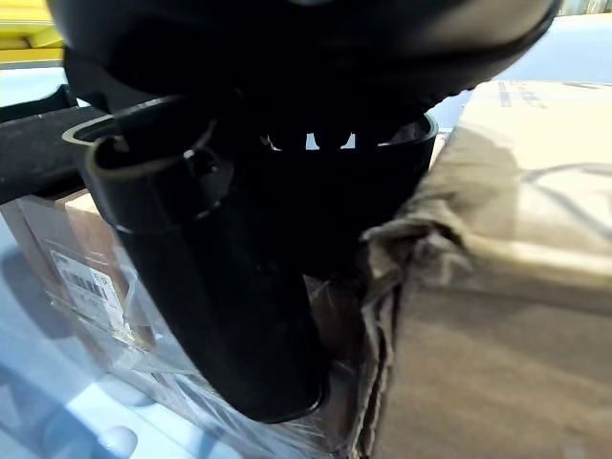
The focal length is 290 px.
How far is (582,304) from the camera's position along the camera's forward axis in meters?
0.045

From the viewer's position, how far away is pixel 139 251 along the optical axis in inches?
2.36

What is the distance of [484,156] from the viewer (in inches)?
2.99

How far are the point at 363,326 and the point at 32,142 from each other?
0.487 ft

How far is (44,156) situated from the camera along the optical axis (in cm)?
11.7

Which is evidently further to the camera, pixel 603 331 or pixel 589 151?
pixel 589 151

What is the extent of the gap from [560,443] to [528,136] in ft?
0.266

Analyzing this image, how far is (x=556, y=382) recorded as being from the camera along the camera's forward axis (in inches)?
1.94

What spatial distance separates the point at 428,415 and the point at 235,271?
0.052 metres

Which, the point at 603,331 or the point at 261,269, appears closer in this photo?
the point at 603,331

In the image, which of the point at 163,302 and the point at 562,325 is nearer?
the point at 562,325

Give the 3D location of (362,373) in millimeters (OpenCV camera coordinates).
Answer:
(15, 33, 70)

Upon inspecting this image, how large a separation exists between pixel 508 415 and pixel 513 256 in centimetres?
3.3

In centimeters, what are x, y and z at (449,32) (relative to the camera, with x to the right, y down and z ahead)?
(2.5, -3.5, 4.9)

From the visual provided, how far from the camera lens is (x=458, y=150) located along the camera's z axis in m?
0.080

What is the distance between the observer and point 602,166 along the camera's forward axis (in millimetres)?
63

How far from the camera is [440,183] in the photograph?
0.065 m

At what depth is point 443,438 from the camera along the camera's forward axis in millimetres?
62

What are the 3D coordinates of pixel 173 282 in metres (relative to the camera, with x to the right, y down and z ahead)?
(-0.028, 0.009, 0.062)

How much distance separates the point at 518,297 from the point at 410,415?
36 mm
